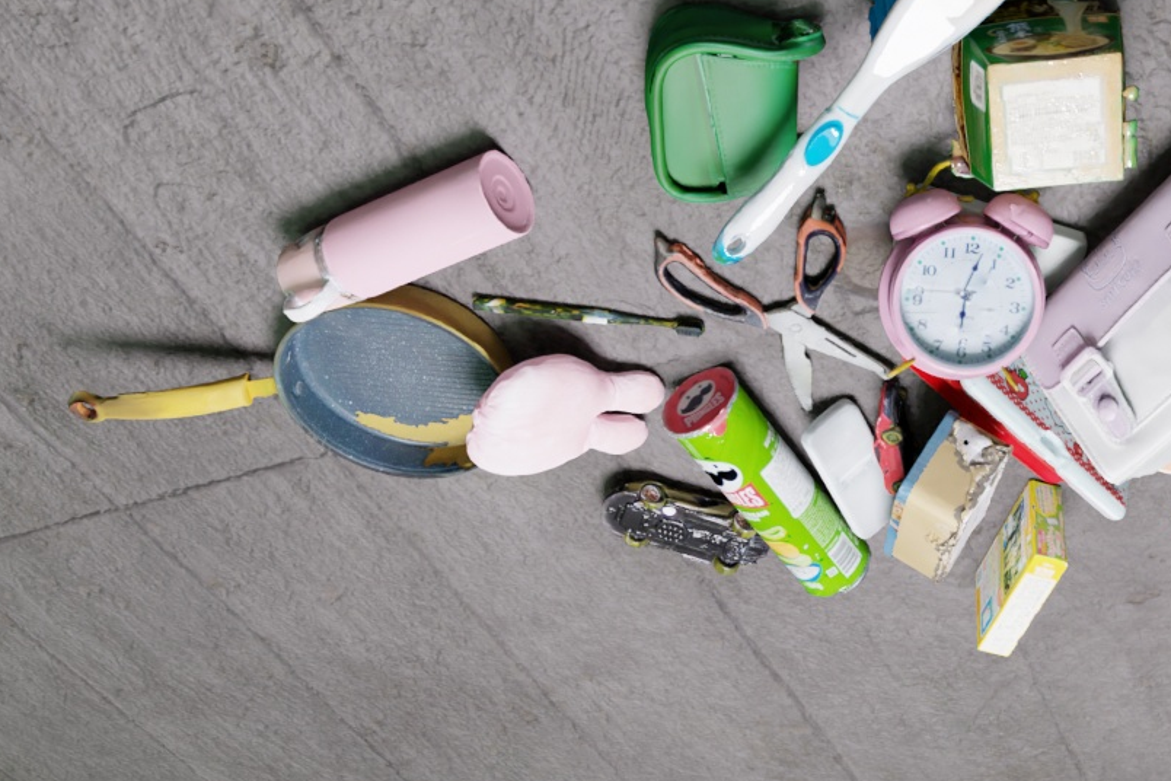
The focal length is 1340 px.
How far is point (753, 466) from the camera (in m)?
1.096
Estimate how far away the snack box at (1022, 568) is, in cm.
116.2
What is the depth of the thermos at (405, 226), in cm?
98.0
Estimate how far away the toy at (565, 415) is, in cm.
108.4
